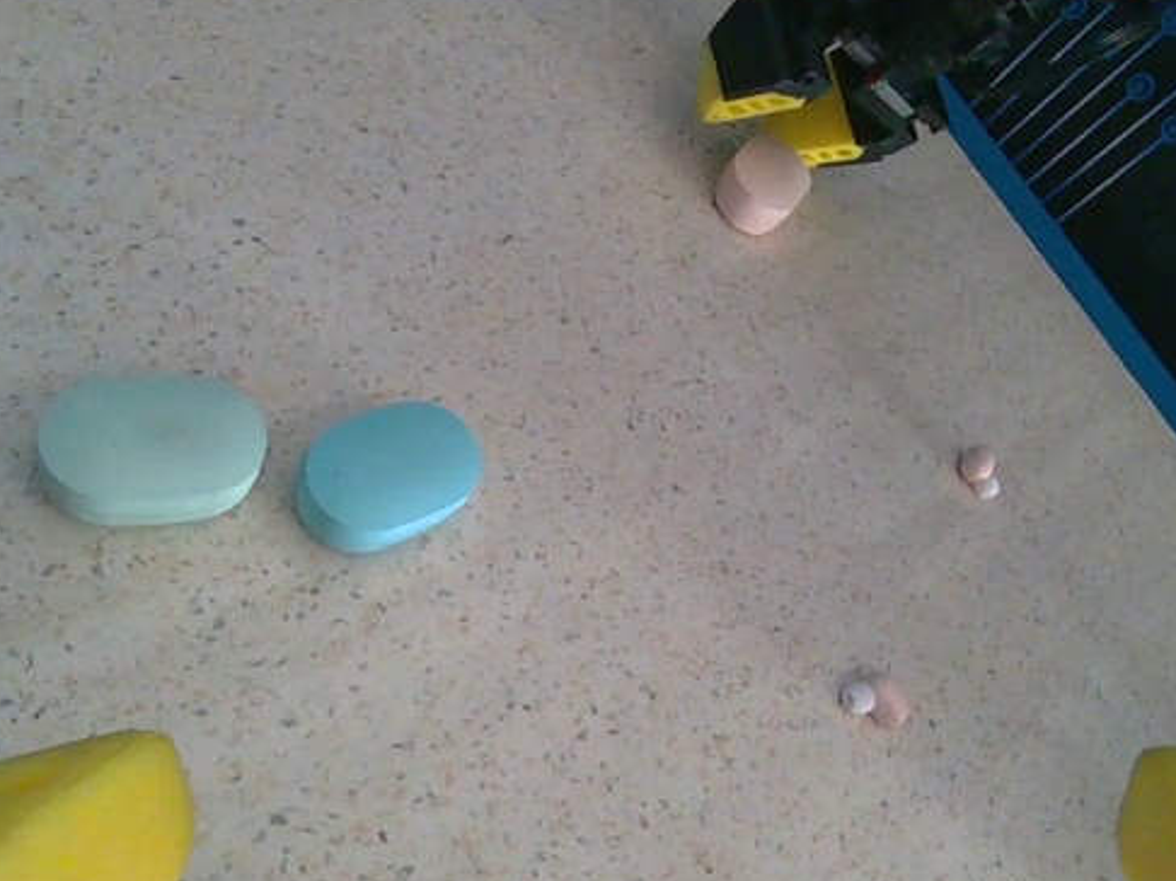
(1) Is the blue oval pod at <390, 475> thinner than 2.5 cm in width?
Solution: No
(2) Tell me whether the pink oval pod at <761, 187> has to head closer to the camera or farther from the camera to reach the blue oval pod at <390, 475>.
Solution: Closer
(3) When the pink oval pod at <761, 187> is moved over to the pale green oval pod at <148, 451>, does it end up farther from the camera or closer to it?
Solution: Closer
